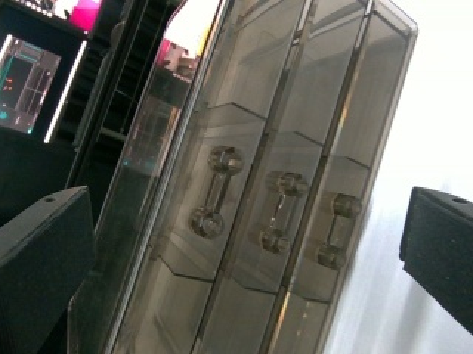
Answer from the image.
Farther one, the bar handle at (216,192) or the lit monitor at (17,81)? Answer: the lit monitor
Farther one, pixel (435,257) or the drawer box at (275,148)? Answer: the drawer box at (275,148)
Farther one, pixel (9,183) or pixel (209,76)? Answer: pixel (9,183)
Farther one, pixel (61,232) or pixel (304,71)? Answer: pixel (304,71)
Farther one, pixel (300,304) or pixel (61,79)? Answer: pixel (61,79)
What distance separates the bar handle at (216,192) from the drawer box at (275,148) (meters)? Answer: approx. 0.035 m
How far is pixel (304,71) from the lit monitor at (17,81) (meters)? Answer: approx. 1.552 m
Checking: how far is pixel (9,183) from pixel (61,79) (meters)? Answer: approx. 0.509 m
